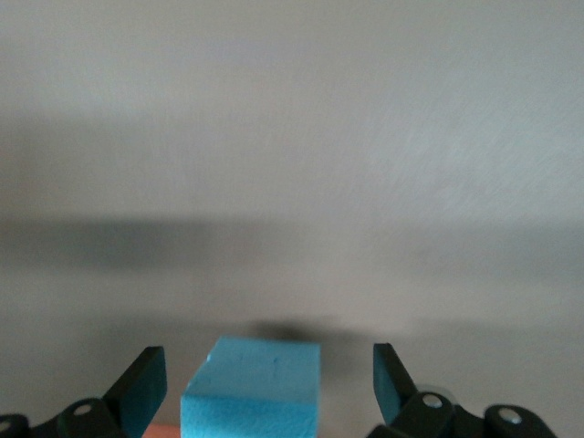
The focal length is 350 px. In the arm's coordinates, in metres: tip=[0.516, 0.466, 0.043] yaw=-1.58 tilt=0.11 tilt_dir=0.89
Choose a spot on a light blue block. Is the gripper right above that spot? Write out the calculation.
Light blue block: pixel (253, 388)
Spot straight below the gripper: (281, 318)
Error right in the image ≈ -0.006 m
Error up in the image ≈ -0.011 m
Image right, in the arm's axes = (cos(yaw), sin(yaw)) = (cos(-1.58), sin(-1.58)) = (-0.009, -1.000)
Image up, in the arm's axes = (-sin(yaw), cos(yaw)) = (1.000, -0.009)
Move = error right · image right + error up · image up = -0.006 · (-0.009, -1.000) + (-0.011) · (1.000, -0.009) = (-0.011, 0.006) m
Target = tip + move = (0.516, 0.466) + (-0.011, 0.006) = (0.505, 0.472) m
Length of the move = √((-0.011)² + 0.006²) = 0.013 m
Lined up (within 0.02 m)? 0.013 < 0.02, so yes
